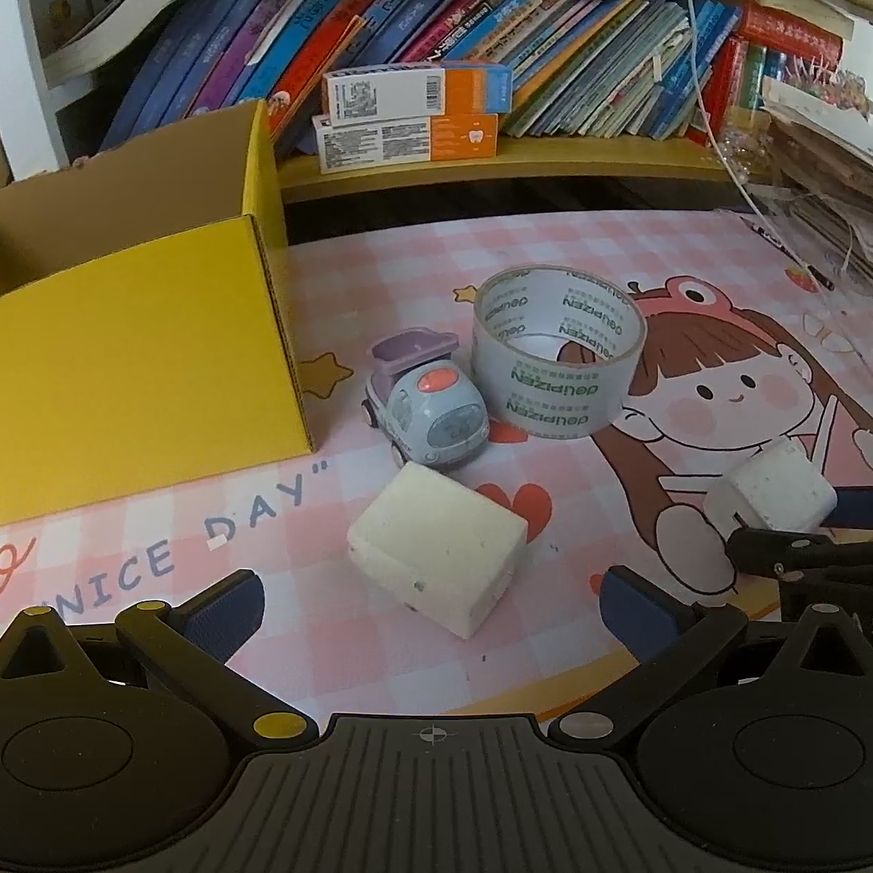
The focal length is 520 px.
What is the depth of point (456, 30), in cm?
33.2
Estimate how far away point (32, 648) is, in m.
0.07
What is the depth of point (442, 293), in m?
0.32
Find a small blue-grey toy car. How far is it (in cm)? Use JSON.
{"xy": [432, 413], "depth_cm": 20.3}
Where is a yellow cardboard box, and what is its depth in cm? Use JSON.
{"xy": [89, 340], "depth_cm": 15.3}
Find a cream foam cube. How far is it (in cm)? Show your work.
Position in the image: (432, 539)
Opposite edges: (402, 601), (469, 488)
Apparent span = √((469 - 402)² + (601 - 488)²) = 131 px
Real span ≈ 4.6 cm
Distance = focal length × real span / apparent span = 520 × 4.6 / 131 = 18.3 cm
